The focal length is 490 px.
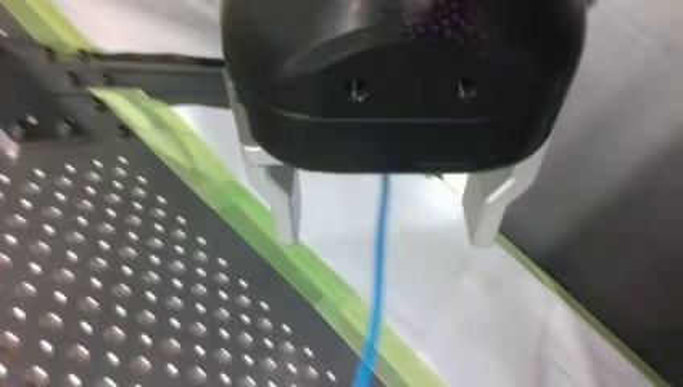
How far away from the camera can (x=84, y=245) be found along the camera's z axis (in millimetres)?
268

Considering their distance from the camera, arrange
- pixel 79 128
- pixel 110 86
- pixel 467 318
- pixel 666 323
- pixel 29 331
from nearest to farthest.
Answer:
1. pixel 29 331
2. pixel 79 128
3. pixel 110 86
4. pixel 467 318
5. pixel 666 323

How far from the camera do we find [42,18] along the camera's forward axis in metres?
0.409

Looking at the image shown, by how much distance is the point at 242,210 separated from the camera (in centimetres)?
37.9

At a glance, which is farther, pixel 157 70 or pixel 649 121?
pixel 649 121

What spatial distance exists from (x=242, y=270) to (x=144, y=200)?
0.257 ft

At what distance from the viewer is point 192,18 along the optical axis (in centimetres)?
61.2

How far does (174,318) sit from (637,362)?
622 mm

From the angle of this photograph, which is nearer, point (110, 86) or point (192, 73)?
point (110, 86)

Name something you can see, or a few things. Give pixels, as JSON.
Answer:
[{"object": "blue cable", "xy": [377, 282]}]

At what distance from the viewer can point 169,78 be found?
474 mm

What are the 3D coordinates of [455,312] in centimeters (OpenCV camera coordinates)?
(10.0, 9.6, 45.5)

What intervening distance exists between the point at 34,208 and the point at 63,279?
4.9 centimetres

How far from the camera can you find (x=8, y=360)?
0.203 metres

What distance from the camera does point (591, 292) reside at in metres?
0.681

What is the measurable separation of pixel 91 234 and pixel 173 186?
0.271 feet

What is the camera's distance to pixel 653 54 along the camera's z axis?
573mm

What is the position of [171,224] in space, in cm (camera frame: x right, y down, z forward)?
(-11.5, 1.1, 32.1)
